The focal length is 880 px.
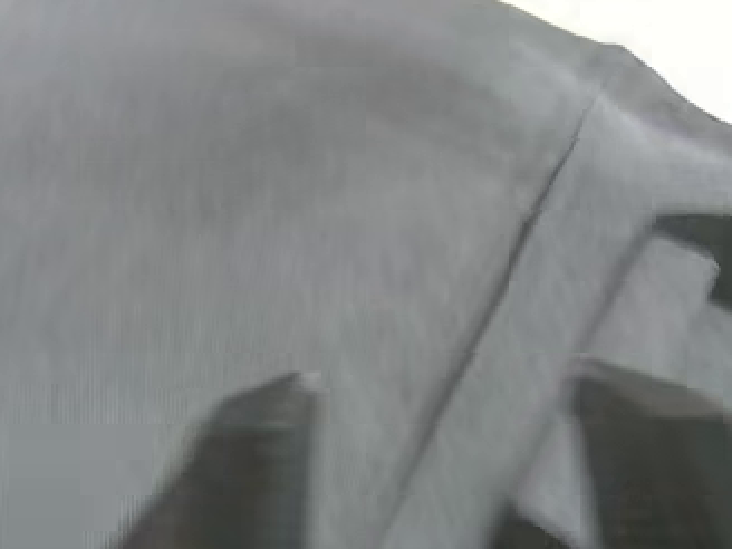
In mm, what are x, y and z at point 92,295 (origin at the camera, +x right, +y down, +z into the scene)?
(-49, 4, 156)

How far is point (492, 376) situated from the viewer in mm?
161

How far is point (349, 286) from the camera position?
0.560 feet

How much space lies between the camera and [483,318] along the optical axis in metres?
0.171

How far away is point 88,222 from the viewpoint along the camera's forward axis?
170 mm

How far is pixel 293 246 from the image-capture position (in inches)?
6.93

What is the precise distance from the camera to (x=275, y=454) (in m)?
0.073

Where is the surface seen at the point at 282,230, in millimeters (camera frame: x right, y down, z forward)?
(-17, -9, 179)

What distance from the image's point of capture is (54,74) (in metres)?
0.201

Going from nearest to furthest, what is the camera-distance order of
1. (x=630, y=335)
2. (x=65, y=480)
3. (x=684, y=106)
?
(x=65, y=480)
(x=630, y=335)
(x=684, y=106)

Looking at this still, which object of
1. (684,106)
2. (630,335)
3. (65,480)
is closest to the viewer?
(65,480)

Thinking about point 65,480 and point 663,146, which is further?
point 663,146

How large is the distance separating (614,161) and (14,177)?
0.142 m

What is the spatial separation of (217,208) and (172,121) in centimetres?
2.9

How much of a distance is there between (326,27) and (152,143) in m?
0.097

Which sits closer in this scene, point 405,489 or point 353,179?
point 405,489

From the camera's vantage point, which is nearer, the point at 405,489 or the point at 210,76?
the point at 405,489

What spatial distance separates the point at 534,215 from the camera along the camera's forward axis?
0.655 feet

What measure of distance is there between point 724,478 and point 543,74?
0.720 ft

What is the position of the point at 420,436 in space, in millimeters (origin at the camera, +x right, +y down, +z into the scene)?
(9, 28, 148)

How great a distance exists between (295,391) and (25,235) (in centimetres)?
9.9

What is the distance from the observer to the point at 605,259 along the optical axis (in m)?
0.194
